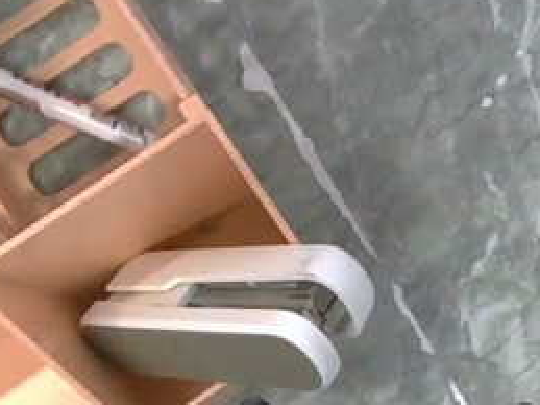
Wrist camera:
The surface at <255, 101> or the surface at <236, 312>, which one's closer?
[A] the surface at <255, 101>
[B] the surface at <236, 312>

B

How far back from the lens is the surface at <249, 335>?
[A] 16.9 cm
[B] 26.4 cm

B

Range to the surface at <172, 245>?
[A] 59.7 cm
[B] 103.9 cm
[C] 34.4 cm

C

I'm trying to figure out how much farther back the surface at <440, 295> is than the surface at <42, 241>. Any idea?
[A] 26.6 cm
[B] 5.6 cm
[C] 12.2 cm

B

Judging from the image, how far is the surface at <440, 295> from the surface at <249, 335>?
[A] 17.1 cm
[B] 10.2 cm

B

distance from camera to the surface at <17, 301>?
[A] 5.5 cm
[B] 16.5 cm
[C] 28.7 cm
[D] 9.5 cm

C

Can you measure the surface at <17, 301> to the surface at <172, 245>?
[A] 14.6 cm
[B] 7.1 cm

B

